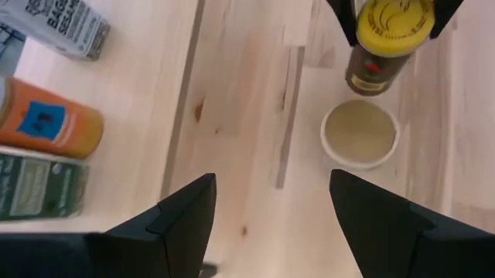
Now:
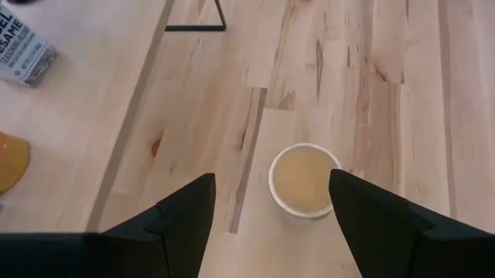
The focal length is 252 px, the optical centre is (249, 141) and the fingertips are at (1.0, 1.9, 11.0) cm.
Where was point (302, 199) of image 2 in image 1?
[356, 151]
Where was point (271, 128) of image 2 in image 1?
[311, 87]
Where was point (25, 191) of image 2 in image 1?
[105, 157]
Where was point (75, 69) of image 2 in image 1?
[128, 40]
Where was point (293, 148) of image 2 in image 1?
[344, 103]
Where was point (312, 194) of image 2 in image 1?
[365, 146]
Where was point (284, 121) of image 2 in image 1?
[324, 79]
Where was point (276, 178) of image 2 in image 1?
[328, 133]
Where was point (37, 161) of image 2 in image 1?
[110, 130]
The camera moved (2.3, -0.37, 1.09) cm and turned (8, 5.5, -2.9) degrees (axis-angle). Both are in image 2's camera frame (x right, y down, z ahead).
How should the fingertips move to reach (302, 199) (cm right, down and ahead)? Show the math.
In image 1: (356, 151)
Lens distortion: small
With the camera's turn undone = (356, 151) rotated by (-8, -5.5, 2.9) degrees = (328, 190)
Parallax in x = 328 - 302 = 26 px
Pixels from centre = 328 - 249 = 79 px
Depth = (focal length × move right - pixels from centre × move ahead) / parallax = (252 × 2.3 - 79 × 1.09) / 26 = (579.6 - 86.11) / 26 = 493.49 / 26 = 19.0 cm
Right of the camera = (x - centre x) × depth / focal length = (302 - 249) × 19.0 / 252 = 4.0 cm
Down from the camera = (y - centre y) × depth / focal length = (199 - 141) × 19.0 / 252 = 4.4 cm
Offset = (right, down, depth) - fingertips = (4.0, 4.4, 19.0) - (1.0, 1.9, 11.0) = (3.0, 2.5, 8.0) cm
Would closing now pinch that exact spot? no
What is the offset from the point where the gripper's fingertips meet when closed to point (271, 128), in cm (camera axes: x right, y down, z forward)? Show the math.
In image 1: (311, 87)
Lens distortion: small
With the camera's turn undone = (311, 87) rotated by (-8, -5.5, 2.9) degrees = (287, 126)
Parallax in x = 287 - 271 = 16 px
Pixels from centre = 287 - 249 = 38 px
Depth = (focal length × move right - pixels from centre × move ahead) / parallax = (252 × 2.3 - 38 × 1.09) / 16 = (579.6 - 41.42) / 16 = 538.18 / 16 = 33.6 cm
Right of the camera = (x - centre x) × depth / focal length = (271 - 249) × 33.6 / 252 = 2.9 cm
Down from the camera = (y - centre y) × depth / focal length = (128 - 141) × 33.6 / 252 = -1.7 cm
Offset = (right, down, depth) - fingertips = (2.9, -1.7, 33.6) - (1.0, 1.9, 11.0) = (1.9, -3.6, 22.6) cm
Would closing now pinch that exact spot? no
